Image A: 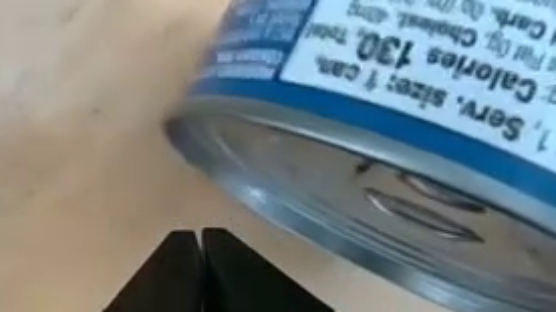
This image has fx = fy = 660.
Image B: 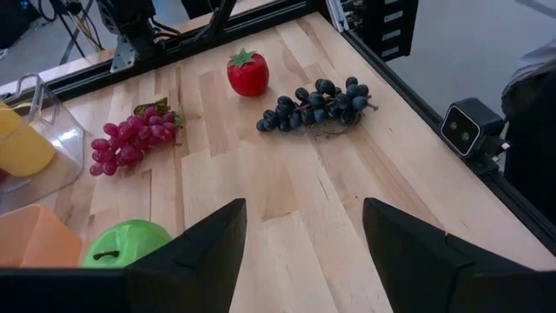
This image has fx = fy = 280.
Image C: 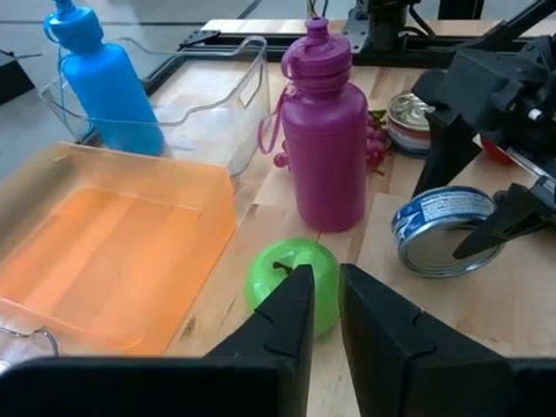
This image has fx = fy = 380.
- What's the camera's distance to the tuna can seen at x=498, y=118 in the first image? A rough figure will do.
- 7 cm
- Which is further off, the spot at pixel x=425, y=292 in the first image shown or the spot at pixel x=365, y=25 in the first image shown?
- the spot at pixel x=425, y=292 in the first image shown
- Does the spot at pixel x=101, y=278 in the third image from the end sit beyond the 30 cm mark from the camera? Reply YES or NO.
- NO
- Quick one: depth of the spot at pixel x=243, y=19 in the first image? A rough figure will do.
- 9 cm
